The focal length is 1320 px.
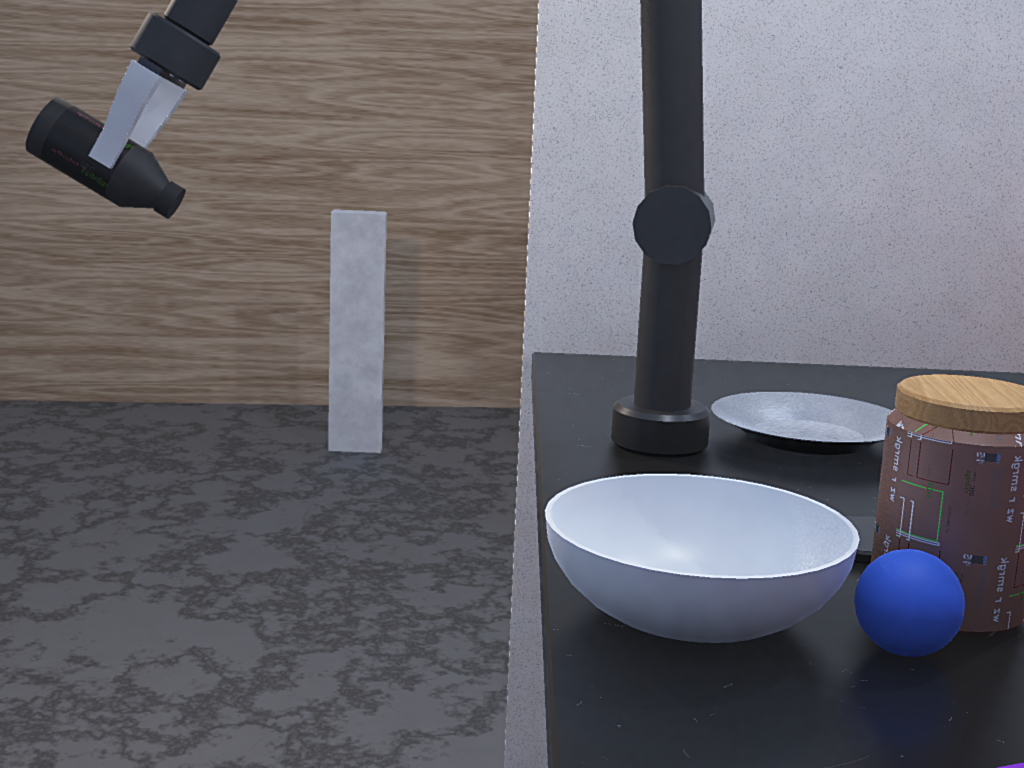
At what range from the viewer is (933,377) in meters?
0.773

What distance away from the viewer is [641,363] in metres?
1.068

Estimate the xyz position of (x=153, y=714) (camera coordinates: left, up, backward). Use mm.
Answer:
(540, -498, -1990)

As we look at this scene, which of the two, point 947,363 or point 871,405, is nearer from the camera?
point 871,405

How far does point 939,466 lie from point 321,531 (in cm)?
219.3

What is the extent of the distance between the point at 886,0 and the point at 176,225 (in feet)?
8.751

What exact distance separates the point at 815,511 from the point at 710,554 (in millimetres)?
70

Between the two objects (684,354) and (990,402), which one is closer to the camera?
(990,402)

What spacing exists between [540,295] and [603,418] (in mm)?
286

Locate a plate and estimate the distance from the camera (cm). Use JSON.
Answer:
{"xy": [805, 421], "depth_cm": 117.7}

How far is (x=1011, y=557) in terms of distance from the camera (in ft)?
2.373

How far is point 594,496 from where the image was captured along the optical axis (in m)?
0.800

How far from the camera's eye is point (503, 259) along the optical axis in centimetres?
379.4

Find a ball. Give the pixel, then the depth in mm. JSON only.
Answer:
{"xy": [909, 603], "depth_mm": 680}

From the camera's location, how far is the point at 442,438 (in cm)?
354.2

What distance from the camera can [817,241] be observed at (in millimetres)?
1410

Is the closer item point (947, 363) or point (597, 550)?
point (597, 550)

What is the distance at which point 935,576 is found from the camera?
68.6 centimetres

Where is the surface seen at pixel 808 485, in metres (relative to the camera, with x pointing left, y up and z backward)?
(-0.225, -0.077, -1.003)
